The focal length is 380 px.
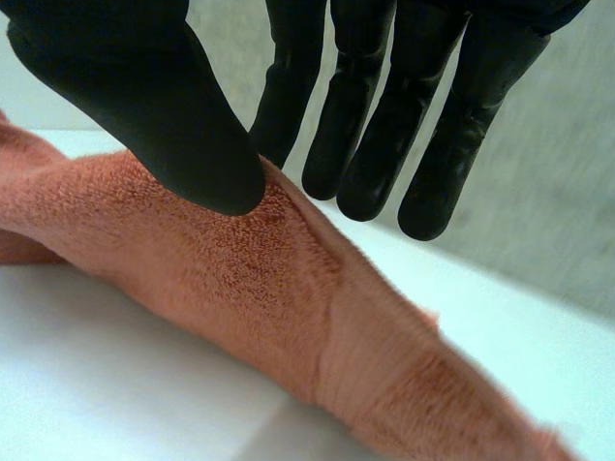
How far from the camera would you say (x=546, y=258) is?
613mm

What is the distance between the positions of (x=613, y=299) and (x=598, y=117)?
0.889ft

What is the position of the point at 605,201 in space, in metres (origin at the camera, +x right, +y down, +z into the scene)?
(0.436, -0.042, 0.555)

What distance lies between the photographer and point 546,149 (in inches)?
22.96

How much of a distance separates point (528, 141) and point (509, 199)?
9.6cm

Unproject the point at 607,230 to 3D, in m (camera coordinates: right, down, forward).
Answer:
(0.442, 0.001, 0.560)

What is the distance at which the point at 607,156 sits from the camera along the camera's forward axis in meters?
0.543

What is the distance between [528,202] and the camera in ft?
2.014

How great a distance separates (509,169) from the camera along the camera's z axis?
2.031ft

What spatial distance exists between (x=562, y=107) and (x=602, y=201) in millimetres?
152

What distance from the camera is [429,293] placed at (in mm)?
534

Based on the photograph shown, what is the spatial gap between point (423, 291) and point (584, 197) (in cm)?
28.9

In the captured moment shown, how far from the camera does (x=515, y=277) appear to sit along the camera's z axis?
2.131ft

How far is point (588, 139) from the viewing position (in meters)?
0.551

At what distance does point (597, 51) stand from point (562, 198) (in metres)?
0.205

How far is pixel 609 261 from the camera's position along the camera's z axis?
565 mm

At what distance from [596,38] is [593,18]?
0.081 feet

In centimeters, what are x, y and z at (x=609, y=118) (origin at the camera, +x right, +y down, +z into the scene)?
(42.3, -15.7, 53.1)
